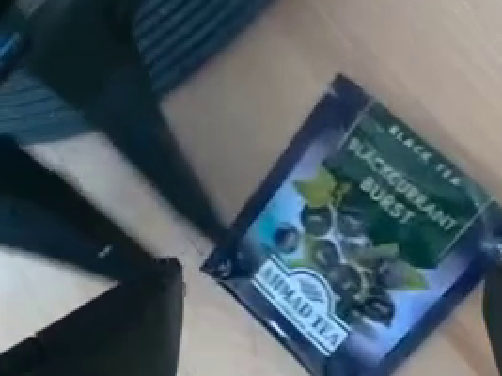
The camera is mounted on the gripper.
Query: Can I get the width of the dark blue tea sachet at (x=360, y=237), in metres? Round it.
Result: 0.07
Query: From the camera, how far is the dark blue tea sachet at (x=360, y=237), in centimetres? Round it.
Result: 16
